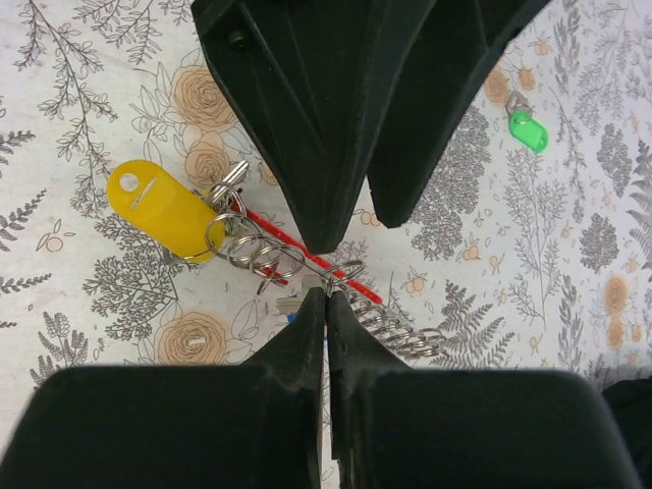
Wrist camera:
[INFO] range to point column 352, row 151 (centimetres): 11.3
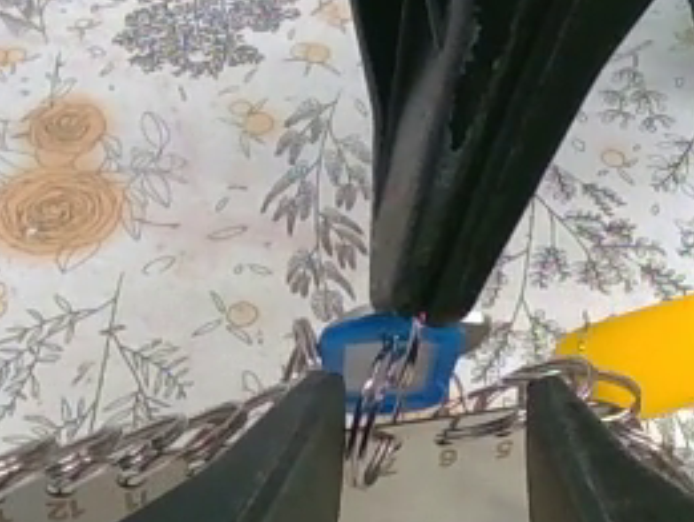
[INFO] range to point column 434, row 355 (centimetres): 14.8
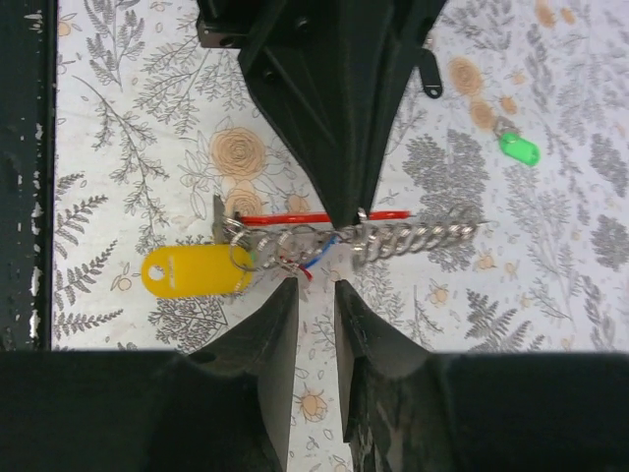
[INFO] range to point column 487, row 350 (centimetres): 31.5
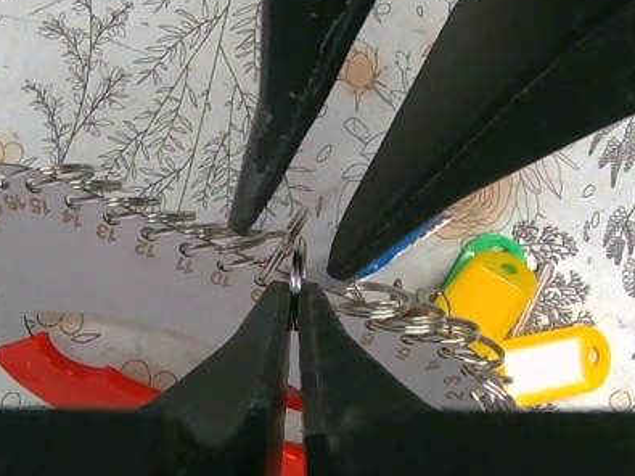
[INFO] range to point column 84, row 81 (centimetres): 22.0
